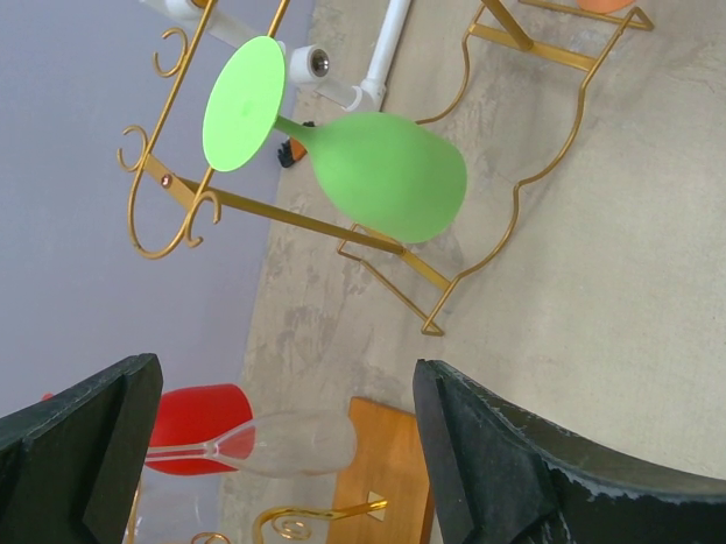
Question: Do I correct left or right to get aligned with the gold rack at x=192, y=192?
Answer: left

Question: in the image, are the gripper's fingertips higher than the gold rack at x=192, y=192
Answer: no

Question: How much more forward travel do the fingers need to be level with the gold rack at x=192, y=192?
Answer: 16.8 centimetres

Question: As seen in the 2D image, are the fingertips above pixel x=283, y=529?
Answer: yes

